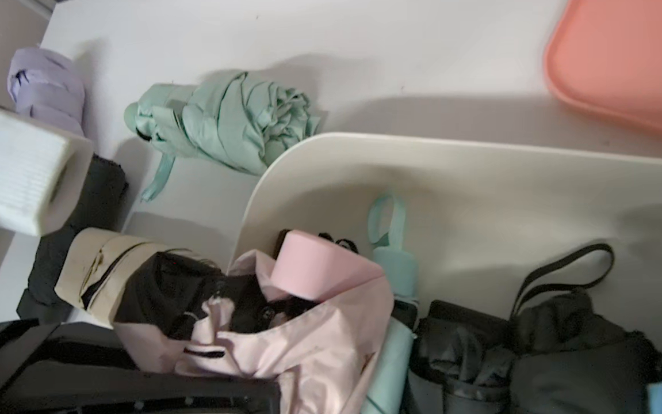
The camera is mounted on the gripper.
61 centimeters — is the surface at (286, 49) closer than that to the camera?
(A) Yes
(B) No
(A)
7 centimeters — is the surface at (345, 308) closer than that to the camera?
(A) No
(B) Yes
(A)
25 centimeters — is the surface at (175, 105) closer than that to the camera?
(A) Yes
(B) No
(B)
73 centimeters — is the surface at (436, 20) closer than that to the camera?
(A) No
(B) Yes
(B)
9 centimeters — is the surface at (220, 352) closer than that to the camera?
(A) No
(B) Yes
(A)
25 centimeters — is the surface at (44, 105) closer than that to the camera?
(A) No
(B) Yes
(A)
